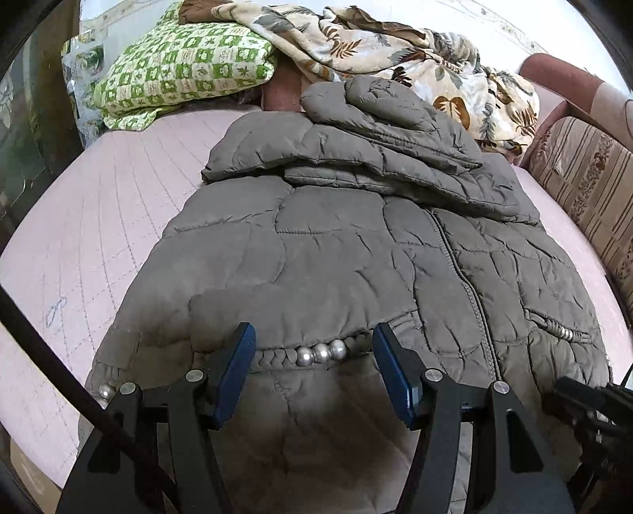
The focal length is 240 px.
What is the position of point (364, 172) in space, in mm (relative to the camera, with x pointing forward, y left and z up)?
(233, -50, 93)

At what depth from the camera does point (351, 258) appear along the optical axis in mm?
171

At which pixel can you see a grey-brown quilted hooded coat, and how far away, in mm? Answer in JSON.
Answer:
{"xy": [336, 237], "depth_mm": 185}

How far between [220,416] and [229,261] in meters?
0.11

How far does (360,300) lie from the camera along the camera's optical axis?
0.483 feet

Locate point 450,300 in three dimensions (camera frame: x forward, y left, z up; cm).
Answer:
(15.4, -9.7, -2.6)

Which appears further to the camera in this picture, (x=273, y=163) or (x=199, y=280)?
(x=273, y=163)

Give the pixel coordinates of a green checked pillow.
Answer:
(186, 71)

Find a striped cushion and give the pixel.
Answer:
(586, 186)

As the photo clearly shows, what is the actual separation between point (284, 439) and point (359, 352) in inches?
2.49

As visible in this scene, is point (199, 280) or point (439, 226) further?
point (439, 226)

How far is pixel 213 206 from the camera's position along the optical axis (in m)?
0.20

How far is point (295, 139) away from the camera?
22.2 cm

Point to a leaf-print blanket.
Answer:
(396, 59)

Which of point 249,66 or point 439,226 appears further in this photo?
point 249,66

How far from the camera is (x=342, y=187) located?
9.34 inches

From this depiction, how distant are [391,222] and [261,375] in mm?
167

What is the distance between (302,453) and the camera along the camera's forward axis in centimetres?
9.2

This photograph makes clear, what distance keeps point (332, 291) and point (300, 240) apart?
0.05 meters

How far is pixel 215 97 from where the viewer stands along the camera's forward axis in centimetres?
47.4

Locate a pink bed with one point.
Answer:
[99, 222]

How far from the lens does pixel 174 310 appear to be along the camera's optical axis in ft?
0.43
